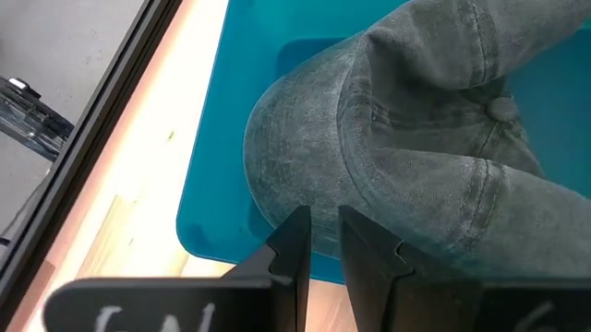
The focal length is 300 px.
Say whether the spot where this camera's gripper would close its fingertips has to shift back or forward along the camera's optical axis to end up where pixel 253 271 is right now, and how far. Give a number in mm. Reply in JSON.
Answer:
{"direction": "back", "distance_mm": 48}

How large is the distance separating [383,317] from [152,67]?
1.040 ft

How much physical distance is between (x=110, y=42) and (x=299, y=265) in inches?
76.91

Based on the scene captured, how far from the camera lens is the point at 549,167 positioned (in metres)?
0.19

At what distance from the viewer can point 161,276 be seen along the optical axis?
24.4cm

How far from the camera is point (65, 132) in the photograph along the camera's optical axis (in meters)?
1.07

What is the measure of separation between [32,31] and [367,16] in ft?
7.76

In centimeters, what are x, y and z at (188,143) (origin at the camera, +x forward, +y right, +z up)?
(26.4, -9.7, 2.3)

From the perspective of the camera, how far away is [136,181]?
0.27 meters

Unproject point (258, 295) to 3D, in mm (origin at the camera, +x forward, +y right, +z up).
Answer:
(35, -5, -15)

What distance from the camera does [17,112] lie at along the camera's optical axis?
3.194 ft

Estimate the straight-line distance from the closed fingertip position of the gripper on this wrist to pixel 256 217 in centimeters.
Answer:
11.8

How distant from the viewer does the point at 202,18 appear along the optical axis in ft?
0.98

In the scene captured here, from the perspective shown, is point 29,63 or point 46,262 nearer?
point 46,262

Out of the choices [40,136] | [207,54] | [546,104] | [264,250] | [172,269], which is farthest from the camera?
[40,136]

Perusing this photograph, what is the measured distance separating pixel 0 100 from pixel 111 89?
1024 millimetres

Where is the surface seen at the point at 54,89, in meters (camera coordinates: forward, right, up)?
(1.594, -1.311, 0.427)

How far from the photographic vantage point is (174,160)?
264 millimetres

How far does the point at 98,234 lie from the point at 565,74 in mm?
382

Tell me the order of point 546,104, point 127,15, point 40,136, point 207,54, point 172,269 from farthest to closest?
point 127,15 > point 40,136 > point 207,54 > point 172,269 > point 546,104

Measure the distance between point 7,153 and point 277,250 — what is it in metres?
2.11

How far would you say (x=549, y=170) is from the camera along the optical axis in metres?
0.19

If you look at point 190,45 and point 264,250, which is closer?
point 264,250

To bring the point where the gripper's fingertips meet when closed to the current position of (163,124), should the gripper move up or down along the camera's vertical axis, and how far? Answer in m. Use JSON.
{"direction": "up", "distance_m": 0.060}

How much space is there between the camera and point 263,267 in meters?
0.06

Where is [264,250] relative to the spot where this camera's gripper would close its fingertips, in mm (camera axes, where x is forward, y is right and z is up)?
(-38, -18, 0)

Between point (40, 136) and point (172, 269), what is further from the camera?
point (40, 136)
